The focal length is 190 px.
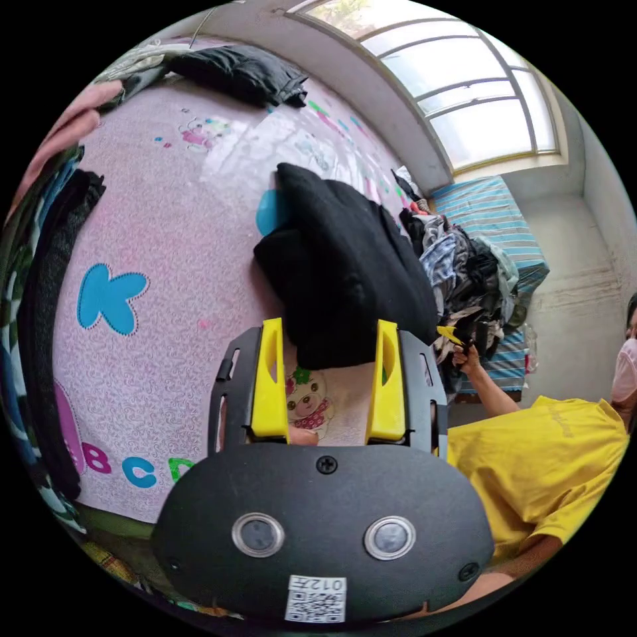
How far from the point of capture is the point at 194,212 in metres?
0.201

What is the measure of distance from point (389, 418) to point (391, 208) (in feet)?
3.178

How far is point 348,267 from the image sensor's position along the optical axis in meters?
0.215

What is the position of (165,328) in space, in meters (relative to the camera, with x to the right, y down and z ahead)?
(-0.186, 0.005, 0.173)

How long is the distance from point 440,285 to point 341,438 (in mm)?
874

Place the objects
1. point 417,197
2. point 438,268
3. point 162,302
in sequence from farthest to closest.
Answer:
point 417,197
point 438,268
point 162,302

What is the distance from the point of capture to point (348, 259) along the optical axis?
21.7 centimetres

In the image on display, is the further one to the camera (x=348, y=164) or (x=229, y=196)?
(x=348, y=164)

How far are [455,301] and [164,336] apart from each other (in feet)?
3.928

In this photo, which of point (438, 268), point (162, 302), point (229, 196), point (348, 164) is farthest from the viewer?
point (438, 268)

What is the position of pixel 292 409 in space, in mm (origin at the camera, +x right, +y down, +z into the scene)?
(-47, 133, 270)

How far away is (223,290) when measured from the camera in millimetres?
231

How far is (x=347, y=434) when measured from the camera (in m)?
0.328

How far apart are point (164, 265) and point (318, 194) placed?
0.789ft

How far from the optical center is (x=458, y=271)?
844 millimetres

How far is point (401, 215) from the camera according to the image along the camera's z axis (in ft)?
2.782

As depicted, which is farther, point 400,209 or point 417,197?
point 417,197

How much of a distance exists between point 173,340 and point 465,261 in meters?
1.254

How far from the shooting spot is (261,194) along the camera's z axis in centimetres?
28.4

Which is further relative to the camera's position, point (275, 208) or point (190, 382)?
point (275, 208)

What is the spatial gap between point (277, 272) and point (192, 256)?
4.80 inches

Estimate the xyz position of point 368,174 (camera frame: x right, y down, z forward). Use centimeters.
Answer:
(20.7, -67.3, 66.4)

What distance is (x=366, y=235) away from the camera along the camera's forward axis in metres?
0.272
